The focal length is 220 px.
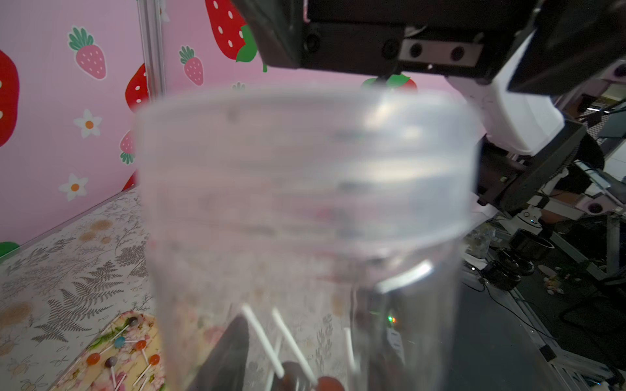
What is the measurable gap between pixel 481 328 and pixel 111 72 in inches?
44.21

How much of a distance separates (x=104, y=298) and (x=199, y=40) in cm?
61.7

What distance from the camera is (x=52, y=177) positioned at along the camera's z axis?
487 mm

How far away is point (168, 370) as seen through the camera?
34.6cm

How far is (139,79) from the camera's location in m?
0.622

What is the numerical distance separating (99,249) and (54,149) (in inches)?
8.90

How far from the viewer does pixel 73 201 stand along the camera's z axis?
539 mm

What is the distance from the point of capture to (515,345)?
552mm

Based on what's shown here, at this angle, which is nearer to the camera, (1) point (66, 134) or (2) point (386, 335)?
(2) point (386, 335)

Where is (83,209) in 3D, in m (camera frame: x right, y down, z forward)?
(-0.574, 0.016, 0.566)

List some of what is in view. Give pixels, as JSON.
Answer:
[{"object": "translucent cap", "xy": [305, 152]}]

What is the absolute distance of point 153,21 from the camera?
0.583 m

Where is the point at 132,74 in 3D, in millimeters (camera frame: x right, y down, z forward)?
(-473, -330, 598)

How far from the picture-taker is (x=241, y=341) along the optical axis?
0.275 feet

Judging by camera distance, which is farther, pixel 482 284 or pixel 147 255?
pixel 482 284

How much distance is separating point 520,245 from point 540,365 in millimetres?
293

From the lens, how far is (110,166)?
60.6 centimetres

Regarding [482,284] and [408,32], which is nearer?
[408,32]
